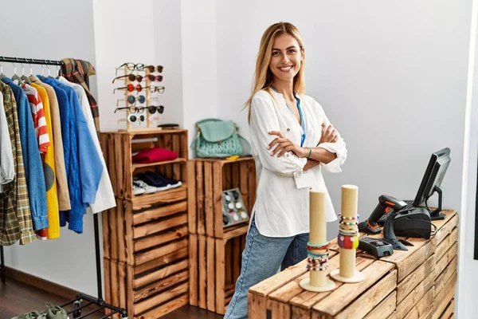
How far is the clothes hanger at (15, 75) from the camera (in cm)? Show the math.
Opposite edges: (13, 64), (19, 84)
Real size ≈ 11.9 cm
Size in the image = √((19 - 13)² + (84 - 64)²) = 21 px
Focal length ≈ 460 px
Distance from the camera = focal length · real size / size in the image = 460 · 11.9 / 21 = 260.7 cm
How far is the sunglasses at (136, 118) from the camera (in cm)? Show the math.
Opposite edges: (127, 118), (145, 118)
Real size ≈ 11.5 cm
Size in the image = 145 - 127 = 18 px
Distance from the camera = focal length · real size / size in the image = 460 · 11.5 / 18 = 293.9 cm
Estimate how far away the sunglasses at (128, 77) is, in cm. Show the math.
Opposite edges: (113, 79), (143, 78)
Real size ≈ 19.4 cm
Size in the image = √((143 - 113)² + (79 - 78)²) = 30 px
Distance from the camera = focal length · real size / size in the image = 460 · 19.4 / 30 = 297.5 cm
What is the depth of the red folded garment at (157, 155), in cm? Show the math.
Opposite edges: (132, 158), (177, 154)
Real size ≈ 29.8 cm
Size in the image = √((177 - 132)² + (158 - 154)²) = 45 px
Distance from the camera = focal length · real size / size in the image = 460 · 29.8 / 45 = 304.6 cm
